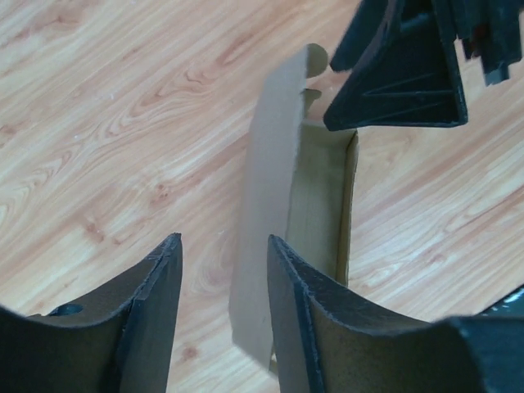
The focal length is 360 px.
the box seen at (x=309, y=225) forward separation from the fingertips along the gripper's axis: 5 in
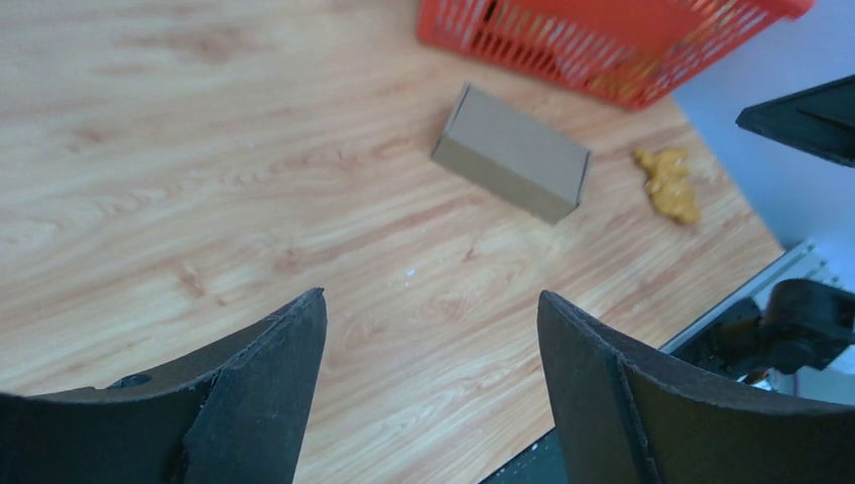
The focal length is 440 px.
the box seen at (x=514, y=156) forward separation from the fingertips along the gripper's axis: 13 in
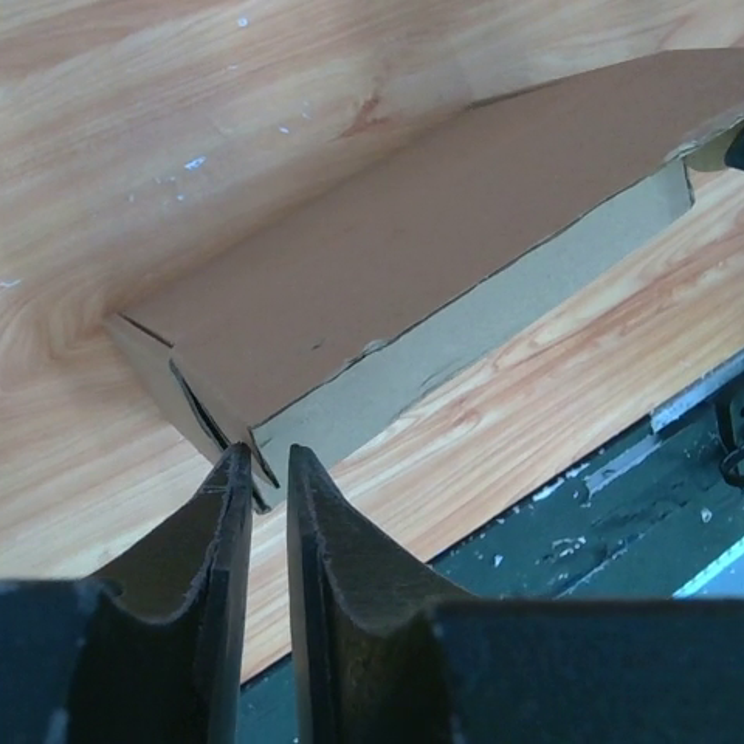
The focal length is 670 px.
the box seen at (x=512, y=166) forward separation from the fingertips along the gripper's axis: 4 in
